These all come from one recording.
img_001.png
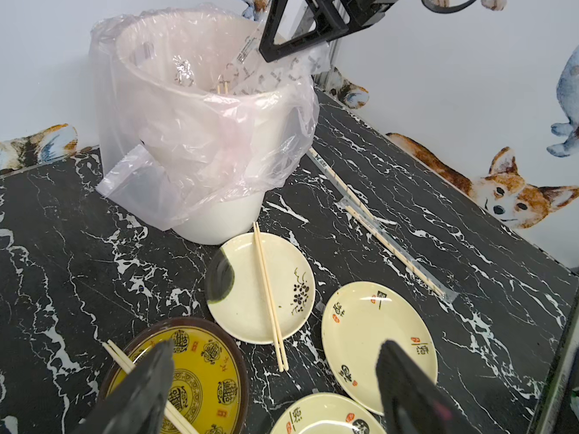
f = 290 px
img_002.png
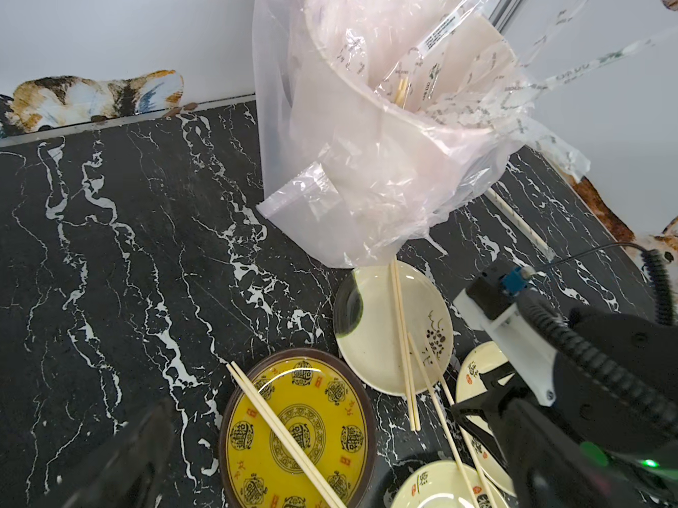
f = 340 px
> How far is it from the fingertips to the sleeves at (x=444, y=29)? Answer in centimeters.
33.3
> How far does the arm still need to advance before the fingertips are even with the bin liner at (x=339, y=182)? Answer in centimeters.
18.7
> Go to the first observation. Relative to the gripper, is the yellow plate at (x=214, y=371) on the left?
yes
